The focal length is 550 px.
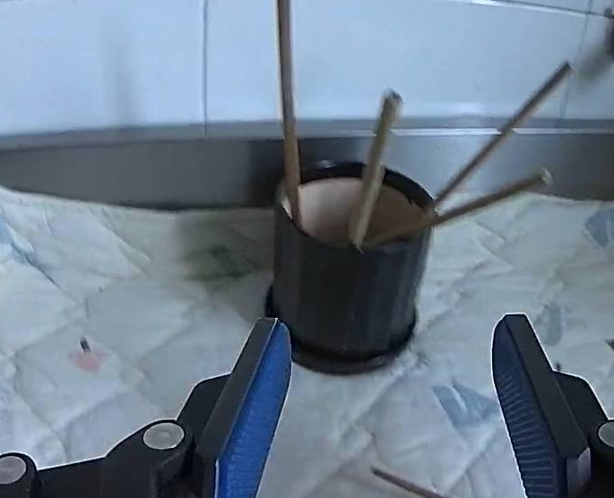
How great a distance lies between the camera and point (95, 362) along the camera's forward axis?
1.204 feet

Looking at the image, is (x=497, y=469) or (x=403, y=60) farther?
(x=403, y=60)

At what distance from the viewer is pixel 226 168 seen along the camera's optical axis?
42.2cm

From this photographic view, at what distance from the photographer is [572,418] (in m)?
0.079

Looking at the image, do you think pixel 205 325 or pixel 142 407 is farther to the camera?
pixel 205 325

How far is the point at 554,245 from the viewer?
47.9 cm

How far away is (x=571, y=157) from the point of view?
0.477m

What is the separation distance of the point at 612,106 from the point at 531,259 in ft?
0.610

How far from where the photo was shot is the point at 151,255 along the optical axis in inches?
17.17

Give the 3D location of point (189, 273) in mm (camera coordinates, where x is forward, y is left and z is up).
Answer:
(443, 96, -21)

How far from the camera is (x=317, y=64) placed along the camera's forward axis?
410 millimetres

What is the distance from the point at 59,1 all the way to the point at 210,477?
373 millimetres

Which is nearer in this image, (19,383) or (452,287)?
(19,383)

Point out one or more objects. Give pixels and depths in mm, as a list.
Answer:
- quilted cloth (104, 352): 375 mm
- black utensil holder (348, 280): 333 mm

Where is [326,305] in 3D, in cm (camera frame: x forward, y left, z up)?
(34.9, -1.2, -3.6)

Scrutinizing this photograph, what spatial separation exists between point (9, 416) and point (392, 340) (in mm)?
272

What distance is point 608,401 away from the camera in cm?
35.3

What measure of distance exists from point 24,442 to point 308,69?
33.9cm
